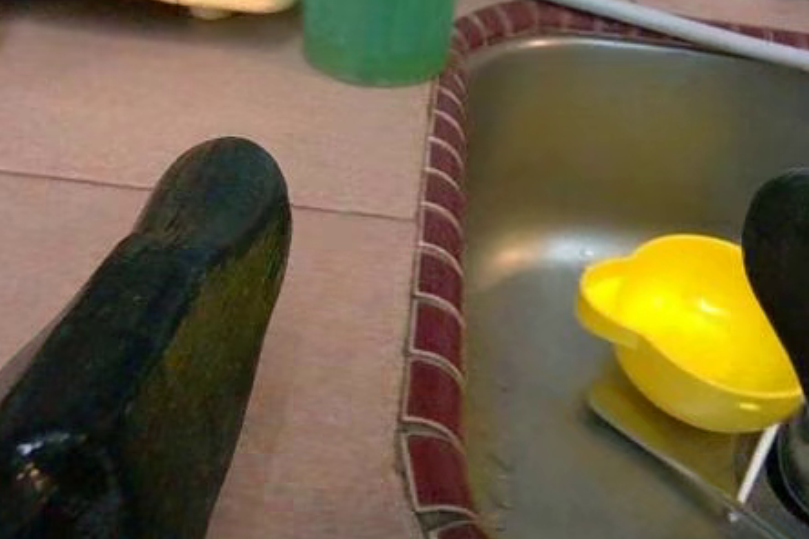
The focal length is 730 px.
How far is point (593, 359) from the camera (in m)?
0.380
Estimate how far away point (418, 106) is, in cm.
27.9
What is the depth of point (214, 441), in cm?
7.5
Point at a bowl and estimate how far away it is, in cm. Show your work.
Position in the image: (676, 308)
Opposite edges: (643, 245), (725, 432)
Size in the image = sqrt((725 - 643)^2 + (432 - 245)^2) = 204 px
True size: about 10.1 cm
Distance from the camera = focal length * true size / size in the image = 730 * 10.1 / 204 = 36.1 cm
